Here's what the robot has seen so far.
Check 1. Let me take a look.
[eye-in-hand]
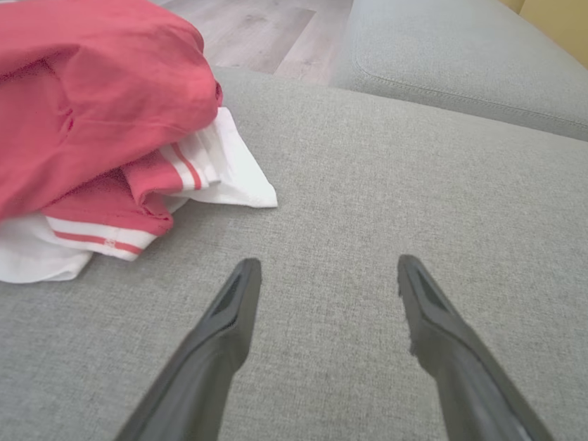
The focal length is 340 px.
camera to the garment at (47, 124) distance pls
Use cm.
17.3cm.

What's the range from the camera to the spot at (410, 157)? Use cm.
27.8cm.

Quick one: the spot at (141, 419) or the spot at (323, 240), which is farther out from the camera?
The spot at (323, 240).

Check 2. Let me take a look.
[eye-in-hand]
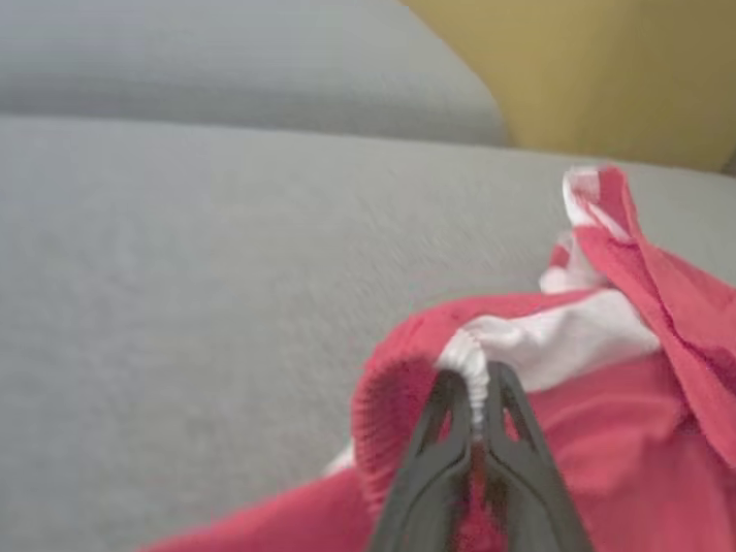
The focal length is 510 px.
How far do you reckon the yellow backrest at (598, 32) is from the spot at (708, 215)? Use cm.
25.2cm.

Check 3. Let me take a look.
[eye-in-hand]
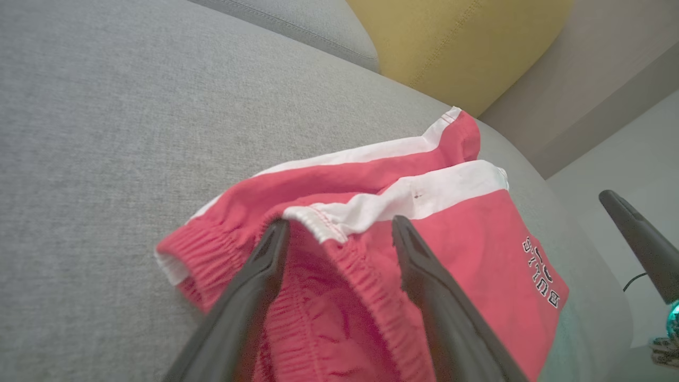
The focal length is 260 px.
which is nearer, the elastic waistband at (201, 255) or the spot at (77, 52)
The elastic waistband at (201, 255).

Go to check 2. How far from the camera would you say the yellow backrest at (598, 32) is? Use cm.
52.6cm.

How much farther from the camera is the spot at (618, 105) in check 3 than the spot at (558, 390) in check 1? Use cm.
42.1cm.

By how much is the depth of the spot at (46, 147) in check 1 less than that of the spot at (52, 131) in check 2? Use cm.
11.4cm.

